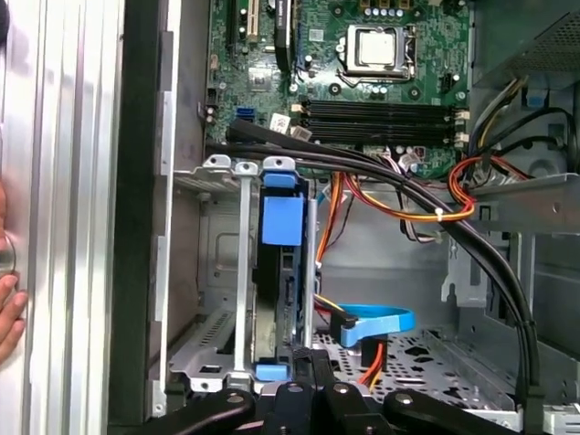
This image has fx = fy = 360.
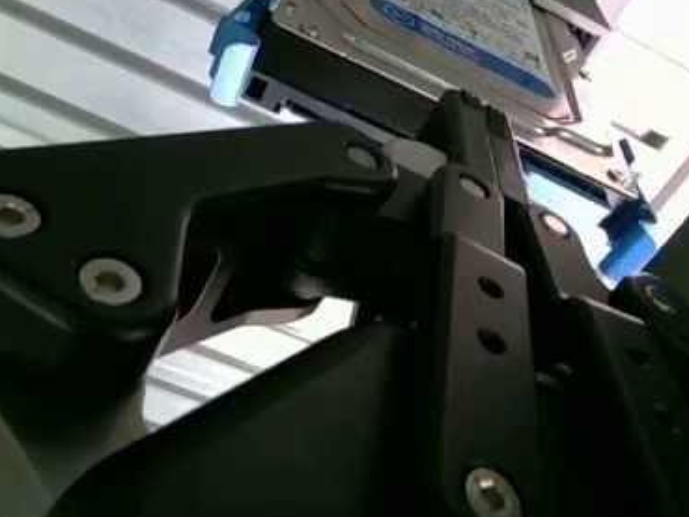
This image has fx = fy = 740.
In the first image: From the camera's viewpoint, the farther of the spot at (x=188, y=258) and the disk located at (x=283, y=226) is the spot at (x=188, y=258).
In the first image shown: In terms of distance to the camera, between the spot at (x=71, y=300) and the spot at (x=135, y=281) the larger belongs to the spot at (x=71, y=300).
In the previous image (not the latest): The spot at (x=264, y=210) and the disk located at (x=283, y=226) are 0.5 in apart.
